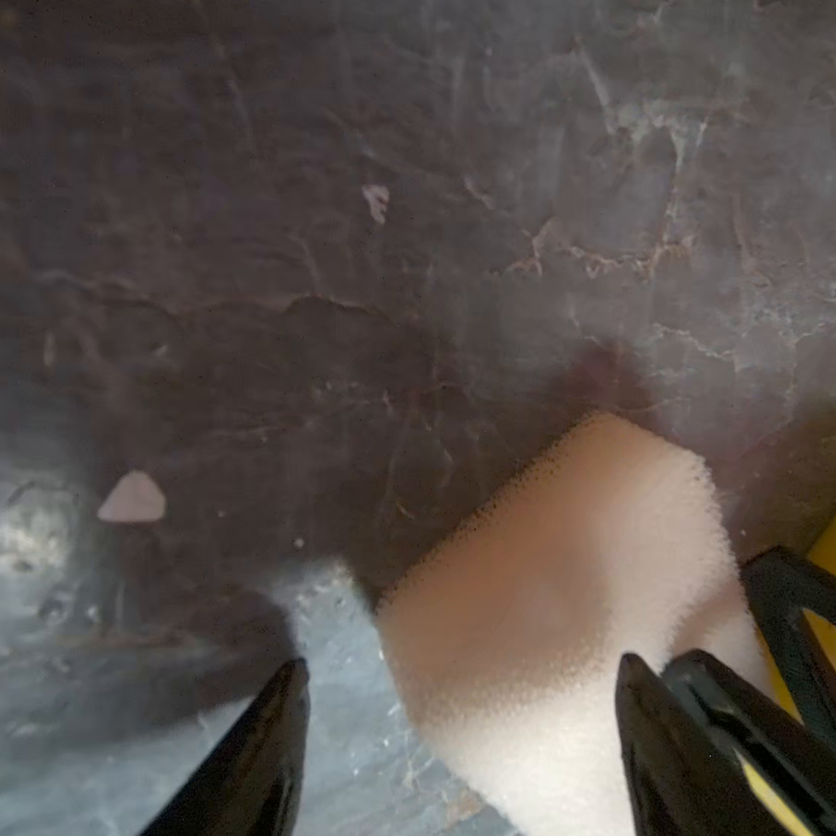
**Question:** how far forward along the gripper's pointing direction is the sponge at (588, 568) relative to the finger tips
(Unit: m)
**Answer:** 0.010 meters

**Question:** What lateral and vertical jog brings the TCP onto the line toward the sponge at (588, 568) in m?
**Answer:** 0.025 meters to the right; 0.018 meters up

